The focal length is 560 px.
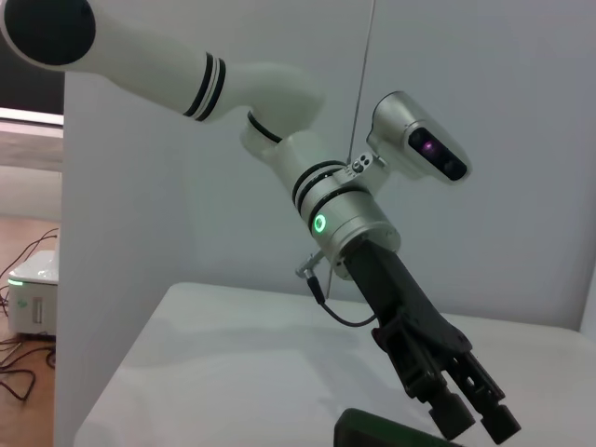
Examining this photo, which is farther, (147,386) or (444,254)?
(444,254)

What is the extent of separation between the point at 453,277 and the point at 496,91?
260mm

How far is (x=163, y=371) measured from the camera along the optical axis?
1.714 feet

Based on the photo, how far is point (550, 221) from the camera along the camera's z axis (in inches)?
31.17

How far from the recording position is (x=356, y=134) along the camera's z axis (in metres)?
0.74

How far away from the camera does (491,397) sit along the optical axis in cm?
38.0

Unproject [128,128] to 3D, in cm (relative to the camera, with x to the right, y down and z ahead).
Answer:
(-22.7, -12.6, 73.2)

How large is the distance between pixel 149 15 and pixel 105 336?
0.44 meters

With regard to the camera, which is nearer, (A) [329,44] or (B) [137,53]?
(B) [137,53]

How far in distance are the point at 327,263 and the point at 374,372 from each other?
0.23 metres

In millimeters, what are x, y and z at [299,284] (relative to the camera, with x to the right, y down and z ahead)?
(-6, 84, 795)

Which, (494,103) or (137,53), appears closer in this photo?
(137,53)

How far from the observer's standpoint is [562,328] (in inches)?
32.76

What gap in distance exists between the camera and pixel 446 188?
77.1 cm

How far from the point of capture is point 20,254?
8.425ft

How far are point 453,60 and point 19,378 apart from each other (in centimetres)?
157.1

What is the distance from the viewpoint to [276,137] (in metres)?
0.53
